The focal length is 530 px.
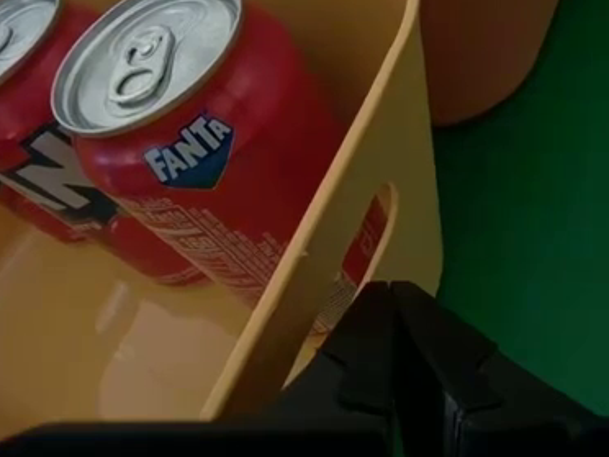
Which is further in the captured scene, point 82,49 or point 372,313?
point 82,49

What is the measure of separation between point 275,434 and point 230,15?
0.11 meters

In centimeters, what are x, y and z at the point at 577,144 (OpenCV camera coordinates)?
(11.0, -3.3, 20.6)

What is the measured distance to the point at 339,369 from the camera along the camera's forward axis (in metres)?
0.07

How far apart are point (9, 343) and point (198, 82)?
22.0cm

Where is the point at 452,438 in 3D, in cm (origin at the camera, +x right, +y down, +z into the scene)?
(1.8, 2.5, 6.3)

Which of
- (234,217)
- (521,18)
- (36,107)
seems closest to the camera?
(234,217)

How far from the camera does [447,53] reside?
7.72 inches

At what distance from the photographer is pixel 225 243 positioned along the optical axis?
142mm

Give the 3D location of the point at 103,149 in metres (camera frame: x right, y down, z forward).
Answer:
(-0.046, -0.018, 0.124)

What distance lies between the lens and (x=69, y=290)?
28.0 cm

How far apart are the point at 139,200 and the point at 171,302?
0.427 ft

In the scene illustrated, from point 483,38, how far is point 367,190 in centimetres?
12.2

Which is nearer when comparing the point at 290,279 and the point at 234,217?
the point at 290,279

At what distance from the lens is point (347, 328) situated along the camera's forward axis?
0.08 m

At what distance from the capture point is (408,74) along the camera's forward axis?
107 mm

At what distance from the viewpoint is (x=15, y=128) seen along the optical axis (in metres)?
0.16

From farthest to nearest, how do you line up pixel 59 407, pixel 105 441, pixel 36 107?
pixel 59 407
pixel 36 107
pixel 105 441

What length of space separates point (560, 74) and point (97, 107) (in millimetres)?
194

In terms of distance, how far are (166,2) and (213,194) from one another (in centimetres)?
5.4

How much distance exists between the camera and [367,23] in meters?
0.15

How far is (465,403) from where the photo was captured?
0.198ft

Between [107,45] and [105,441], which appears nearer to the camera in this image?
[105,441]
